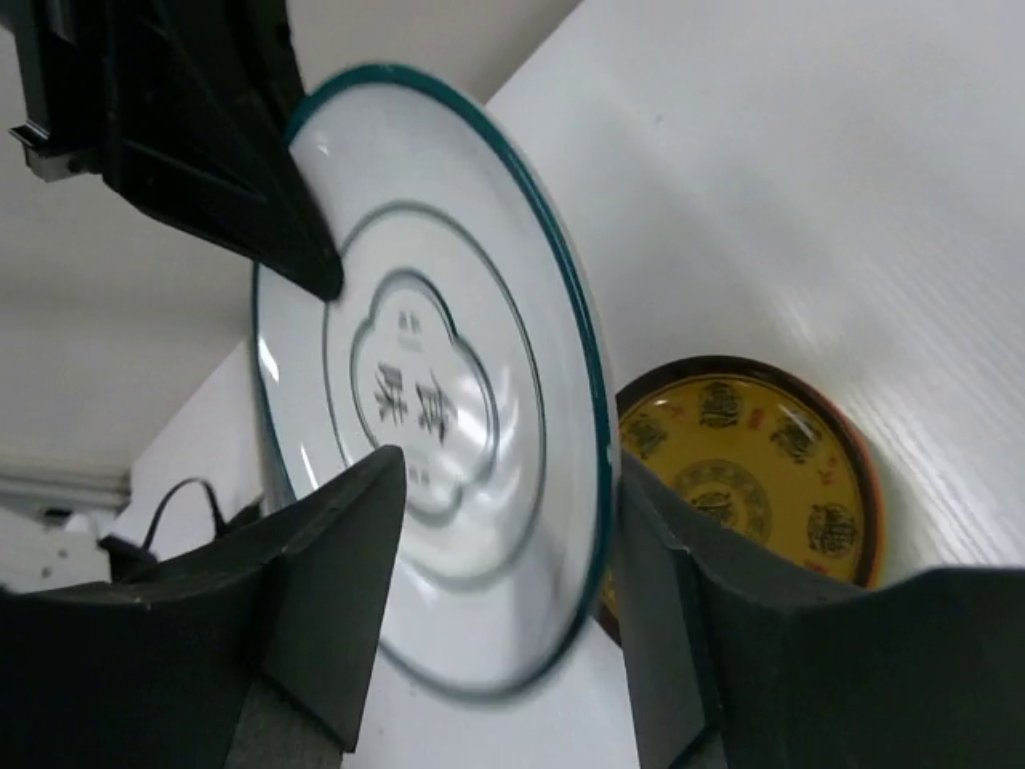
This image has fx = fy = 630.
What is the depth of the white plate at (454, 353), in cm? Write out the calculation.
Actual span ≈ 16.7 cm
Edges: (367, 67), (500, 695)
Apparent span = √((500 − 367)² + (695 − 67)²) = 642 px
Distance from the camera = focal length × actual span / apparent span = 630 × 16.7 / 642 = 16.4 cm
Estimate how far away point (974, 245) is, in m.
0.27
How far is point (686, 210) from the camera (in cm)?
37.2
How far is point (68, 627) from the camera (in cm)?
4.5
